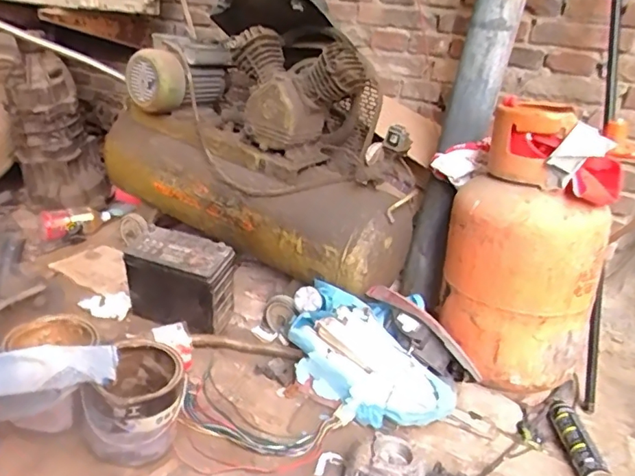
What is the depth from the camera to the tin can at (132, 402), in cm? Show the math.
Opposite edges: (132, 339), (132, 466)
Actual size across the line of sight: about 22.3 cm
Apparent size = 466 - 339 = 127 px
Focal length: about 510 px
Distance from the camera = focal length * actual size / apparent size = 510 * 22.3 / 127 = 89.6 cm
